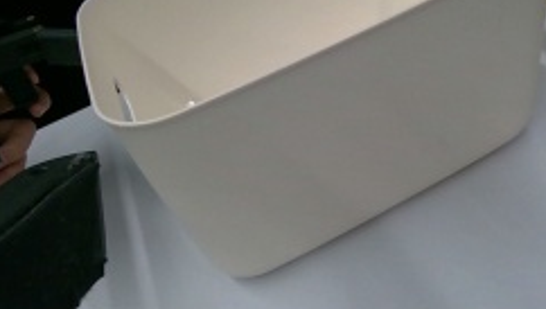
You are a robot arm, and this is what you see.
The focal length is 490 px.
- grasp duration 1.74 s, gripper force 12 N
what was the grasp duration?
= 1.74 s
- From the camera, how far is pixel <310, 37> (metres)? No need to be exact.
= 0.42
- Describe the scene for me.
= An open cream-coloured bin sits on a pale, whitish surface, seen at a tilt. A dark green gripper part pokes in at the lower left, and some fingers of a hand show at the left edge against a dark background.
- need distance the bin at pixel <323, 73> to pixel <143, 152>
(Unit: metres) No need to be exact.
= 0.09
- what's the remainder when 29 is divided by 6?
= It's 5
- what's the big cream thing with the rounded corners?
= It's an open-topped bin.
- At what distance from the camera does the bin at pixel <323, 73> appear (metres)? No need to be exact.
= 0.22
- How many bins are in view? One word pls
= One
